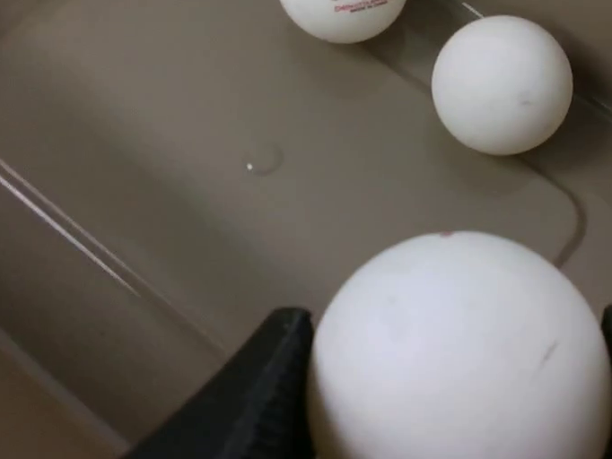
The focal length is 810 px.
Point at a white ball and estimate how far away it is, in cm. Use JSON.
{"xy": [460, 377], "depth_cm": 9.0}
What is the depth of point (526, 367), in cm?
9.1
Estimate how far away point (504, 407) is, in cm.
8.8
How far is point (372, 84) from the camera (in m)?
0.246
